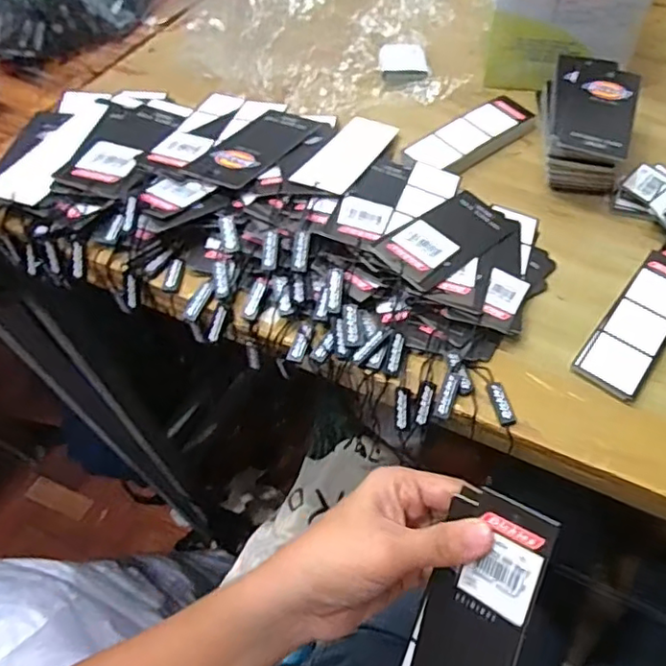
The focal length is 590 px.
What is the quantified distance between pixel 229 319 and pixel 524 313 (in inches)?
7.58

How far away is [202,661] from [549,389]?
0.23m

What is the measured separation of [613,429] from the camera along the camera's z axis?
322 millimetres

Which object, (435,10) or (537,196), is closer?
(537,196)

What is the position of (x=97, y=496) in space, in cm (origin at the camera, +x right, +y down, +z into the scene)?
(-44.8, 32.8, 125.5)

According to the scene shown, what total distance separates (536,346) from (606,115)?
194mm

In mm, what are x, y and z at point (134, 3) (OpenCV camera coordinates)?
(-182, -317, 618)

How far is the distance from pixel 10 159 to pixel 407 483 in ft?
1.20

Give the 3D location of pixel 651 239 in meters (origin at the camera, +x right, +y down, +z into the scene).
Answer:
(0.237, -0.069, 0.405)

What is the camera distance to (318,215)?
0.40 metres

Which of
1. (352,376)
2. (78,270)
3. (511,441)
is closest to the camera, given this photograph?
(511,441)

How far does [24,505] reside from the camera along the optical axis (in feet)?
4.25

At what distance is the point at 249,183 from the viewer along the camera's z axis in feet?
1.39

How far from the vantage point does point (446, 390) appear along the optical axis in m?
0.34

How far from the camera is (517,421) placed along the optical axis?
33.4cm

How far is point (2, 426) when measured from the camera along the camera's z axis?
1.24 meters

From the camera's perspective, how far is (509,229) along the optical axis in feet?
1.36

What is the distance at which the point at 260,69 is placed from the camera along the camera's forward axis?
19.92 inches

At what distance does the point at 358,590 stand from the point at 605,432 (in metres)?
0.17

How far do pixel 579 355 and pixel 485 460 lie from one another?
19.8 centimetres

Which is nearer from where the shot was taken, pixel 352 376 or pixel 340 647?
pixel 352 376

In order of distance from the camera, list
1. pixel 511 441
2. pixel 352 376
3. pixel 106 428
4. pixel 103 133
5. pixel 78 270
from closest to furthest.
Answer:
pixel 511 441 → pixel 352 376 → pixel 78 270 → pixel 103 133 → pixel 106 428

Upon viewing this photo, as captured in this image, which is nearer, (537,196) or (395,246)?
(395,246)
